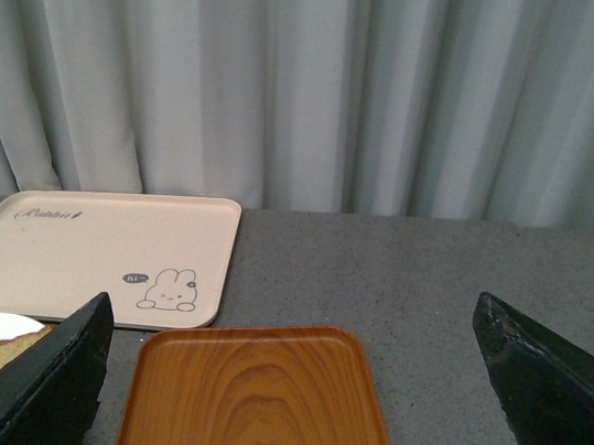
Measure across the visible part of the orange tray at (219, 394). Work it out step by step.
Actual size ≈ 22.5 cm
Opposite edges: (129, 395), (375, 395)
Size in the image = 375 − 129 = 246 px
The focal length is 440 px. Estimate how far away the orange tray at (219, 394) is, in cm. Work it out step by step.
Distance = focal length × actual size / size in the image = 440 × 22.5 / 246 = 40.2 cm
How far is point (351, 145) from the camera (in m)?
0.658
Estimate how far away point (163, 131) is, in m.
0.650
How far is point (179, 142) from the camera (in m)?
0.654
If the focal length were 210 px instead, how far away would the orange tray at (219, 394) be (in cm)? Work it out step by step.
Distance = focal length × actual size / size in the image = 210 × 22.5 / 246 = 19.2 cm
